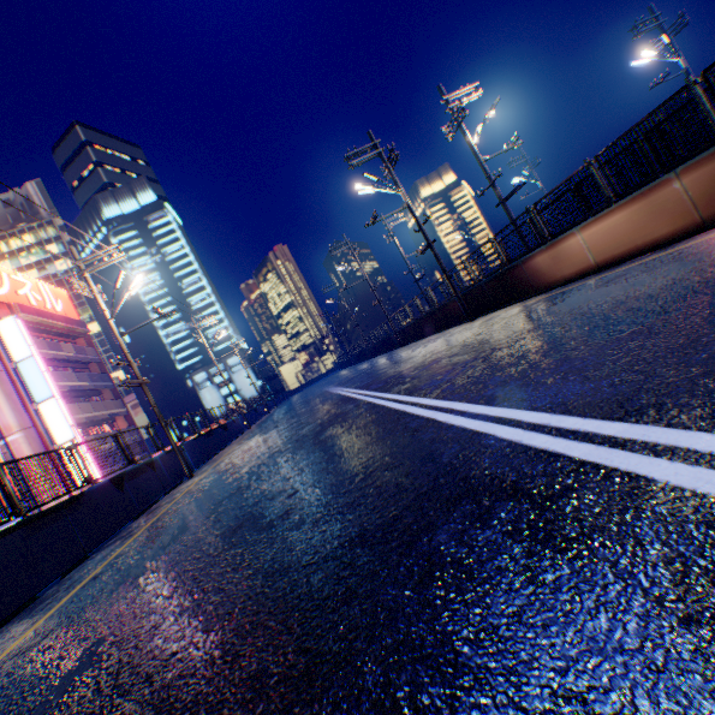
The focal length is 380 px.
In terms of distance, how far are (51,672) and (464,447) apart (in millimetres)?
3848

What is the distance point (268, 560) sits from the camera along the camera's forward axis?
3053 millimetres

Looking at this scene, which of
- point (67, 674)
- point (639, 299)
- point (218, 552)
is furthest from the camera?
point (639, 299)

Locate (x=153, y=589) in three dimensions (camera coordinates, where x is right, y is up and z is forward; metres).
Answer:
(-2.05, -2.32, 3.85)

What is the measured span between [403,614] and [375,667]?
25 centimetres

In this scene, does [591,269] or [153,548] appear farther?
[591,269]

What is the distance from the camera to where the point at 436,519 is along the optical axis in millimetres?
2340

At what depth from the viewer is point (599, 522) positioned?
1650 mm

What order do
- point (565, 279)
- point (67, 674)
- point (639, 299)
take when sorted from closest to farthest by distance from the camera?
point (67, 674)
point (639, 299)
point (565, 279)

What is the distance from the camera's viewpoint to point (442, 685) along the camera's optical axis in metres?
1.30

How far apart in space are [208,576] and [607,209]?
11.0 meters

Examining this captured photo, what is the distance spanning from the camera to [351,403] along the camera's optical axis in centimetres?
1077

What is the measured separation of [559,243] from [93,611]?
12.8 metres

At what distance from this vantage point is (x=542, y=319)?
765 centimetres

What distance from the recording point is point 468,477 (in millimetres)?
2666

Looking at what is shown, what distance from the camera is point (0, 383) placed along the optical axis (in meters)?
26.1

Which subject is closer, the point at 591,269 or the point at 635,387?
the point at 635,387

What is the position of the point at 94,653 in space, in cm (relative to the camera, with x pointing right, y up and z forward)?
(-210, -235, 306)

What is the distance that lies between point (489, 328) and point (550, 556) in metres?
9.86

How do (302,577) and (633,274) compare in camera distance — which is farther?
(633,274)

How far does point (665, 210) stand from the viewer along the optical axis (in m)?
8.22

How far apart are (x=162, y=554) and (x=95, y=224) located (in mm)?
94145

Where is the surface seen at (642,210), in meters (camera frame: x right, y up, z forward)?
(6.33, 3.27, 8.65)
